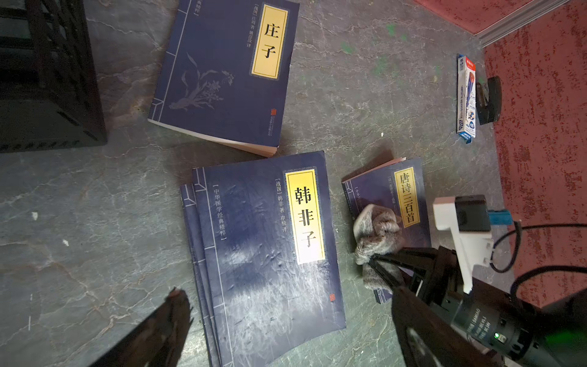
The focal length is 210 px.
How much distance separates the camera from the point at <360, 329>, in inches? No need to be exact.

12 inches.

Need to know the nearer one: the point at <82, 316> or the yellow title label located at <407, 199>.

The point at <82, 316>.

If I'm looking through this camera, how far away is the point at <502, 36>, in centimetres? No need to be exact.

58 centimetres.

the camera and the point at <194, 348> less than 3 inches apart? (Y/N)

N.

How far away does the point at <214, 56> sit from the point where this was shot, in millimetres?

232 millimetres.

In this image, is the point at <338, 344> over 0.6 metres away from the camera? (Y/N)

N.

